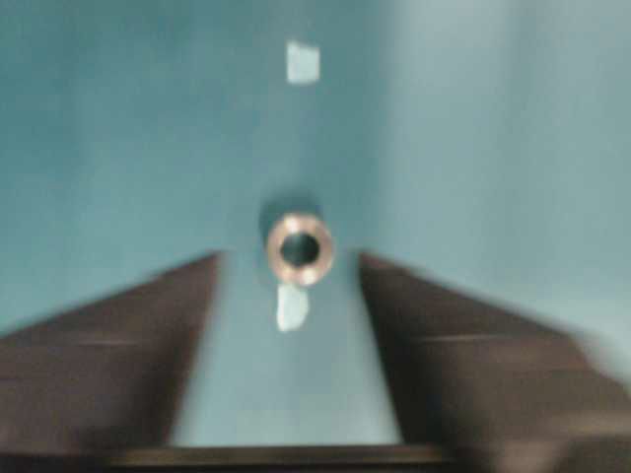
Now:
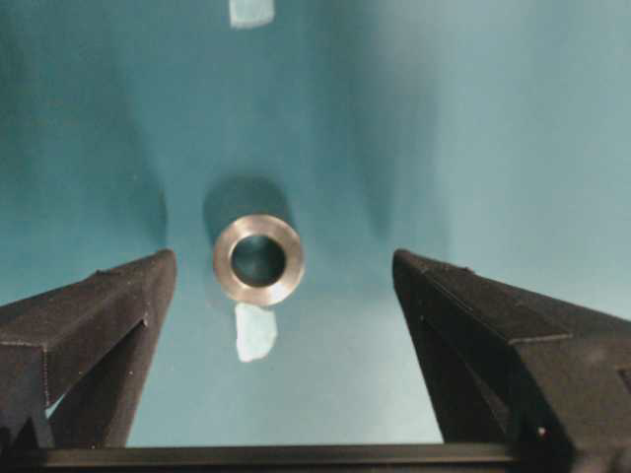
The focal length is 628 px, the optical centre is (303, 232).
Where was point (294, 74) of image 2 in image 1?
[330, 117]
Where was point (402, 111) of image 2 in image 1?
[408, 146]
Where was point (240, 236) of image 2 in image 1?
[286, 232]
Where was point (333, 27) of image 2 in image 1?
[360, 84]
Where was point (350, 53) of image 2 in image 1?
[371, 103]
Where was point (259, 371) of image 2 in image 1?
[294, 339]
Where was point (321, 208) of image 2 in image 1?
[346, 215]
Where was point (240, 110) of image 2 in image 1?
[289, 141]
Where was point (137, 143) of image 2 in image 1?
[213, 162]
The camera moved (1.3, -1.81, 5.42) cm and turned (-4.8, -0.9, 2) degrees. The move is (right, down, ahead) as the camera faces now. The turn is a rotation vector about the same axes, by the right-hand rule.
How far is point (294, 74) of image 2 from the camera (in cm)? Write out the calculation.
Same point in image 1: (330, 117)
Lens distortion: small
Without the rotation = (330, 117) rotated by (4.8, 0.9, -2) degrees = (335, 60)
Shift in x = 335 - 294 = 41 px
Pixels from centre = 335 - 303 = 32 px
Depth = (focal length * move right - pixels from centre * move ahead) / shift = (628 * 1.3 - 32 * 5.42) / 41 = (816.4 - 173.44) / 41 = 642.96 / 41 = 15.7 cm
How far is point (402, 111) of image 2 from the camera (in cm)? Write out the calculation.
Same point in image 1: (408, 146)
Lens distortion: small
Without the rotation = (408, 146) rotated by (4.8, 0.9, -2) degrees = (416, 87)
Shift in y = 87 - 111 = -24 px
Pixels from centre = 87 - 232 = -145 px
Depth = (focal length * move down - pixels from centre * move ahead) / shift = (628 * (-1.81) - (-145) * 5.42) / (-24) = (-1136.68 - (-785.9)) / (-24) = -350.78 / (-24) = 14.6 cm
